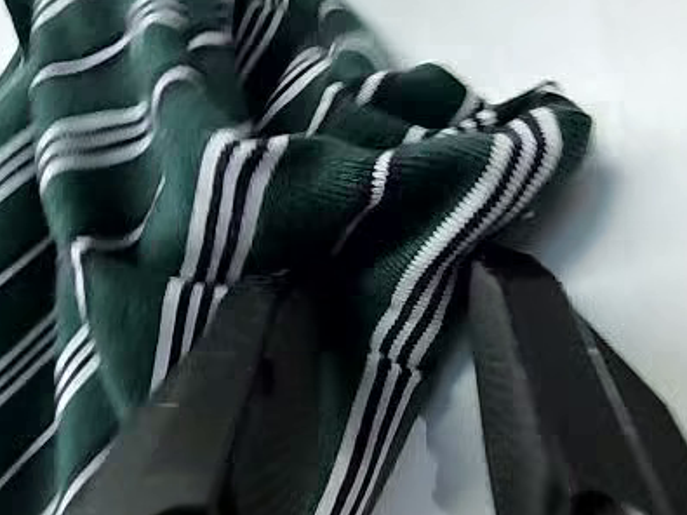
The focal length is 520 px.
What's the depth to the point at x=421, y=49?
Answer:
0.120 metres, roughly.
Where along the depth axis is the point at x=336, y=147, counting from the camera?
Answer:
Looks like 0.086 metres.
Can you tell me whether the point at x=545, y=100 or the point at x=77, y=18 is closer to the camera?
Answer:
Closer: the point at x=545, y=100
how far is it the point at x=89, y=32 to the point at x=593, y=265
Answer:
Just about 0.122 metres.
